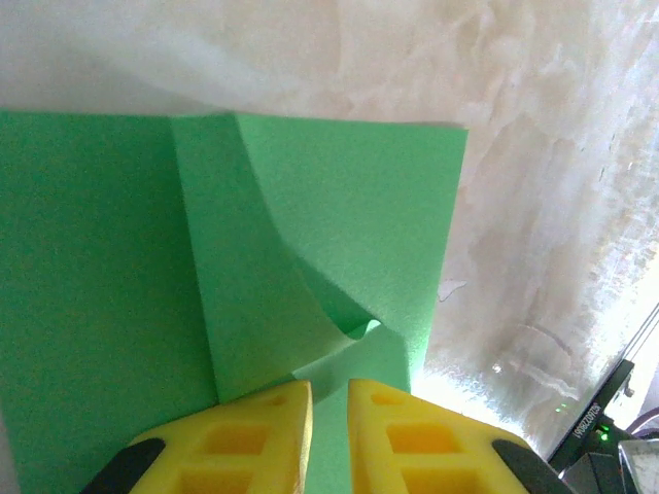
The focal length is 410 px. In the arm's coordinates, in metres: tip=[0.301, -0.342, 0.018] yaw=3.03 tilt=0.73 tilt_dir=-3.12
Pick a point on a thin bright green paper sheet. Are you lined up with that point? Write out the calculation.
Thin bright green paper sheet: pixel (319, 220)
Spot straight below the gripper: (322, 395)
Gap right in the picture ≈ -0.001 m
Gap up in the picture ≈ 0.042 m
Picture right, in the arm's axes = (cos(yaw), sin(yaw)) = (cos(3.03), sin(3.03)) = (-0.994, 0.111)
Picture up, in the arm's axes = (-sin(yaw), cos(yaw)) = (-0.111, -0.994)
Move = gap right × picture right + gap up × picture up = -0.001 × (-0.994, 0.111) + 0.042 × (-0.111, -0.994) = (-0.004, -0.042) m
Goal = tip + move = (0.301, -0.342) + (-0.004, -0.042) = (0.297, -0.384) m
Distance to move = √((-0.004)² + (-0.042)²) = 0.042 m
Lined up (within 0.02 m)? 0.042 ≥ 0.02, so no
